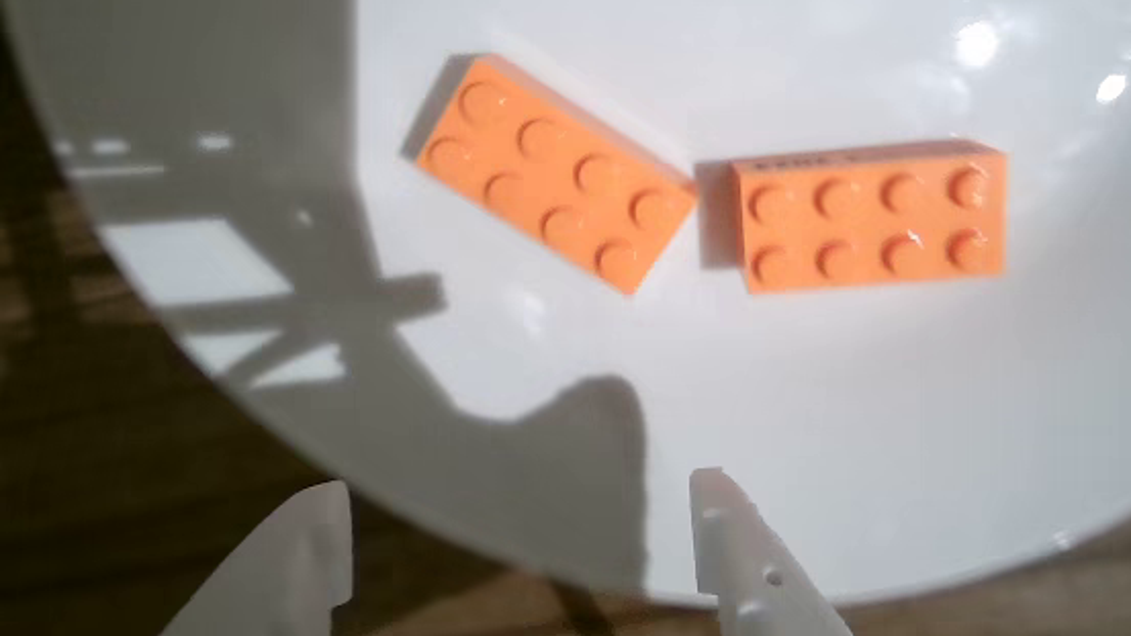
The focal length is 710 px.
(1) What is the longest dimension of the orange lego block located at (512, 146)? Answer in a sentence.
Solution: The object referred to as the orange lego block located at (512, 146) is roughly 37 millimetres long.
(2) I need the width of the orange lego block located at (512, 146). Answer in a sentence.
Solution: In reality, the orange lego block located at (512, 146) is 19 millimetres wide.
(3) How far does the orange lego block located at (512, 146) lie from the point of view of this shot? Answer in a sentence.
Solution: The camera is separated from the orange lego block located at (512, 146) by 102 millimetres.
